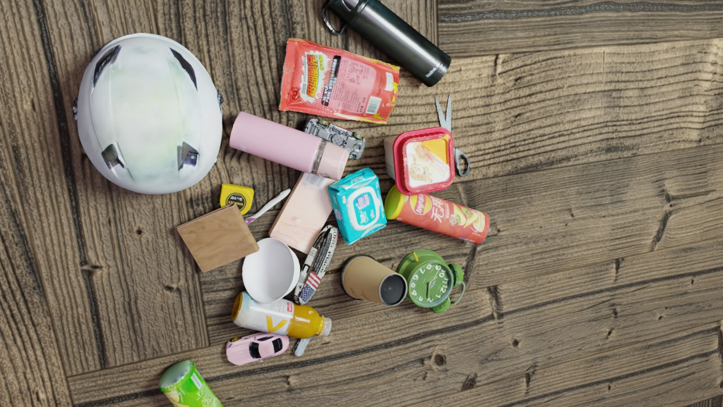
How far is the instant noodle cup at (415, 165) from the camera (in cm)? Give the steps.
Edges: (386, 160), (454, 161)
Actual span across the view ≈ 12.7 cm
Span in the image = sqrt((454 - 386)^2 + (161 - 160)^2) = 68 px
Focal length ≈ 520 px
Distance from the camera = focal length * actual span / span in the image = 520 * 12.7 / 68 = 97.1 cm
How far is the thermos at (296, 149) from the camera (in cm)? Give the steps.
Edges: (232, 127), (345, 166)
Actual span across the view ≈ 20.8 cm
Span in the image = sqrt((345 - 232)^2 + (166 - 127)^2) = 120 px
Distance from the camera = focal length * actual span / span in the image = 520 * 20.8 / 120 = 90.1 cm
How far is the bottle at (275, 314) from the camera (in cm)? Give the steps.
Edges: (232, 307), (332, 326)
Actual span across the view ≈ 19.3 cm
Span in the image = sqrt((332 - 232)^2 + (326 - 307)^2) = 102 px
Distance from the camera = focal length * actual span / span in the image = 520 * 19.3 / 102 = 98.4 cm
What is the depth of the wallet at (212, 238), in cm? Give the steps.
Edges: (188, 250), (247, 224)
Actual span across the view ≈ 11.3 cm
Span in the image = sqrt((247 - 188)^2 + (250 - 224)^2) = 64 px
Distance from the camera = focal length * actual span / span in the image = 520 * 11.3 / 64 = 91.8 cm
